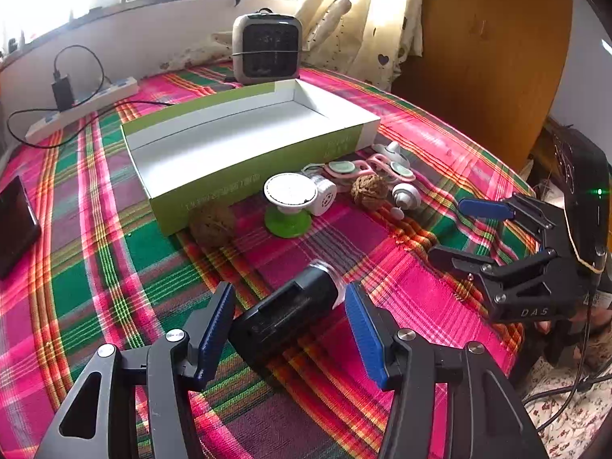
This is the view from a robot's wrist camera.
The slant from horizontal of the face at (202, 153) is 1°.
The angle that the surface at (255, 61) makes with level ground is 84°.
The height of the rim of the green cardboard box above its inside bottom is 0.035 meters.
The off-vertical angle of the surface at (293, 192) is 90°.
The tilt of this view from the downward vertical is 41°.
